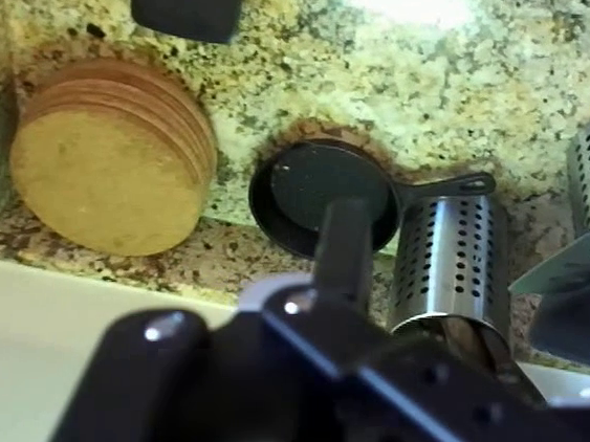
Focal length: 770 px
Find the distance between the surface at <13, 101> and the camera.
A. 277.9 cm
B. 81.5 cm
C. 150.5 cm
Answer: B
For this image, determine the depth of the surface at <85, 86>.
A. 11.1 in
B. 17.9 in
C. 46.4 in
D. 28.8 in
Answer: D
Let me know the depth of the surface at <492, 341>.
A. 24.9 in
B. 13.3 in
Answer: A
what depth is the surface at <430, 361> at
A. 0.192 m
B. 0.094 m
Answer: B
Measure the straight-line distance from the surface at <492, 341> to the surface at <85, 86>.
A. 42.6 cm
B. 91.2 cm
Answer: A
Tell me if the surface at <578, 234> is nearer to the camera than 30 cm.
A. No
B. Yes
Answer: A
